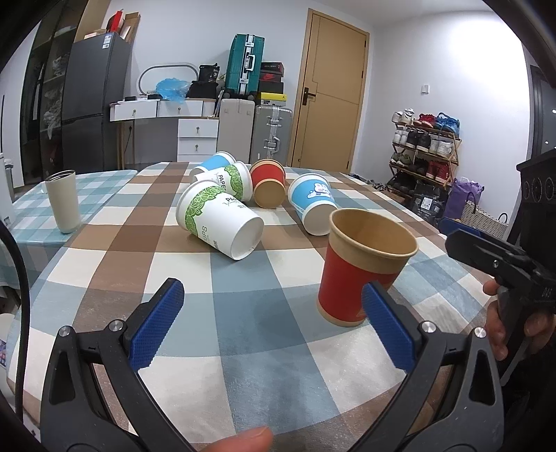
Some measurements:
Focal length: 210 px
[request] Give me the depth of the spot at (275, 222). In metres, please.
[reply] 0.353 metres
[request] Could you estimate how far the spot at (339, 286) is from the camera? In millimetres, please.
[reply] 160 millimetres
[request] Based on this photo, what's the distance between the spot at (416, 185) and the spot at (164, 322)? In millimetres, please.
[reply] 2227 millimetres
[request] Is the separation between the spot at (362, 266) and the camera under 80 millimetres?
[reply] no
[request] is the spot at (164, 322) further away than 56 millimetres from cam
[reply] yes
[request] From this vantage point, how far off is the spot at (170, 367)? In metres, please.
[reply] 0.116 metres
